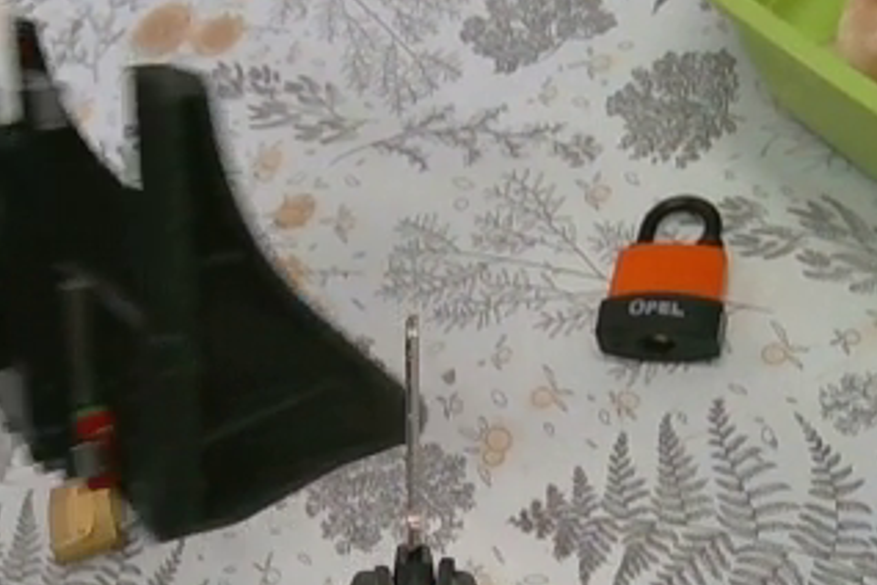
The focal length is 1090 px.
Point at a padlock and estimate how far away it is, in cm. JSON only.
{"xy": [660, 313], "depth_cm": 39.6}
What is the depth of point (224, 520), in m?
0.25
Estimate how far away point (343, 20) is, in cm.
55.4
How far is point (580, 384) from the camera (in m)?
0.42
